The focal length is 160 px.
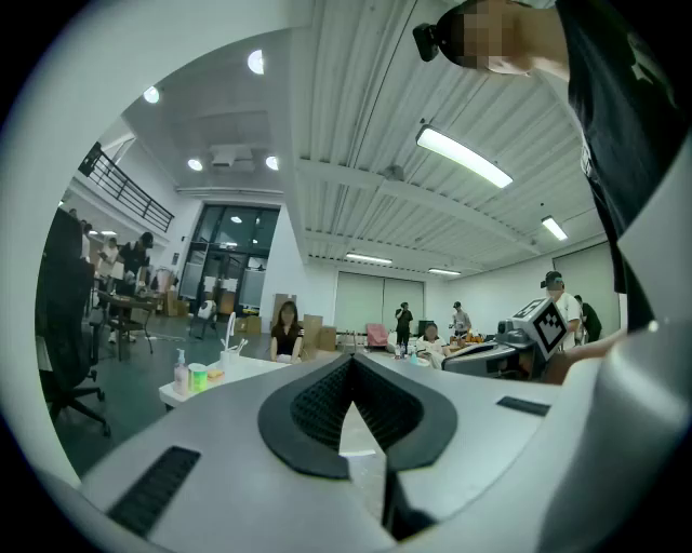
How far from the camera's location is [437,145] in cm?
104.3

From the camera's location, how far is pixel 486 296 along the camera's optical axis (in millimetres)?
4310

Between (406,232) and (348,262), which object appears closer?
(406,232)

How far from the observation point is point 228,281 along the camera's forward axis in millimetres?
4976

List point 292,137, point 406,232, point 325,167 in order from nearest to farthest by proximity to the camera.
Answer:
point 292,137 < point 325,167 < point 406,232

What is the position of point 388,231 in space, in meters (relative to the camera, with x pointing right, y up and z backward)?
(0.859, 0.910, -3.320)

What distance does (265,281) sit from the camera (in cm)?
495.5

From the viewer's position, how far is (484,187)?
167.3 cm

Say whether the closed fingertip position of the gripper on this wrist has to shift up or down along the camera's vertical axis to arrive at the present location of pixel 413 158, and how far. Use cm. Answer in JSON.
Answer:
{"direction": "up", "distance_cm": 136.9}

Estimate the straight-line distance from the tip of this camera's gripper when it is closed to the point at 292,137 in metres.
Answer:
1.790

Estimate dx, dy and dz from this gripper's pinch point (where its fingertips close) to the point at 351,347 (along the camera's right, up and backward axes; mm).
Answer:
(116, -2196, -4681)

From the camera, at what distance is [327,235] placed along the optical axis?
3664 millimetres

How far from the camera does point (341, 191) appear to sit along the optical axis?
2.271 metres

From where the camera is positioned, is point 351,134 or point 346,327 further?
point 346,327

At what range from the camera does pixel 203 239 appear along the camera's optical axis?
4974 millimetres

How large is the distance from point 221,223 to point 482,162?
24.888 feet

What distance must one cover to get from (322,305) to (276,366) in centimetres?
417.2

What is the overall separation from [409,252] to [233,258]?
584.8 centimetres

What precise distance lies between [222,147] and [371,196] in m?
5.407

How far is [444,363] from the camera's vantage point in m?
0.202

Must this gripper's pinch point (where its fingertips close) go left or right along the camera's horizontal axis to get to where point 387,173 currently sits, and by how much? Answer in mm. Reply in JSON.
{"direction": "right", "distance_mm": 393}

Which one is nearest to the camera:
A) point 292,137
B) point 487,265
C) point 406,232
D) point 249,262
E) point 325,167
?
point 292,137

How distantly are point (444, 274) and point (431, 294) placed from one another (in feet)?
2.933

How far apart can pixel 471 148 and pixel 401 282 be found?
518.1 centimetres

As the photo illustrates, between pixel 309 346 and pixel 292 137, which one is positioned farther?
pixel 309 346

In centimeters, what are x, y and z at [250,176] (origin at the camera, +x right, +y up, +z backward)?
(-359.9, 363.3, -496.5)

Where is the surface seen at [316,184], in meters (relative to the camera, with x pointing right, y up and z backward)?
(-0.453, 1.302, -2.143)
